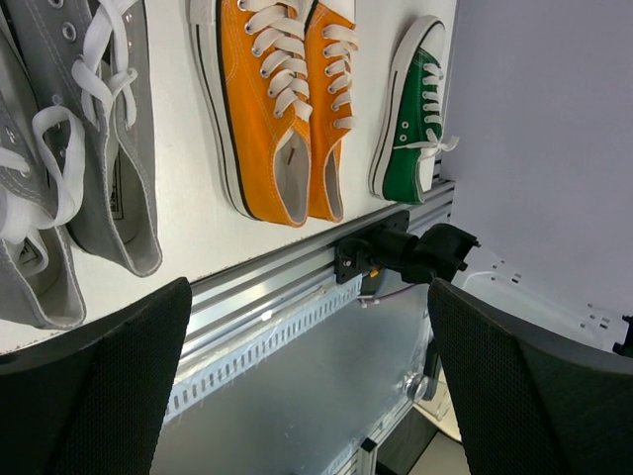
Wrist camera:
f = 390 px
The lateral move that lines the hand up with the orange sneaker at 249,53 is 4.9 cm left.
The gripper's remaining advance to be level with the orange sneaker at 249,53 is 23.0 cm.
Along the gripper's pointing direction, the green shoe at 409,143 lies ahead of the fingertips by 35.8 cm.
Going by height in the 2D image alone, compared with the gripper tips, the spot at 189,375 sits lower.
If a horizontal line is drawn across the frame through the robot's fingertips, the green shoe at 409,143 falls above it.
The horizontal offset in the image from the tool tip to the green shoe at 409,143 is 13.3 cm right.
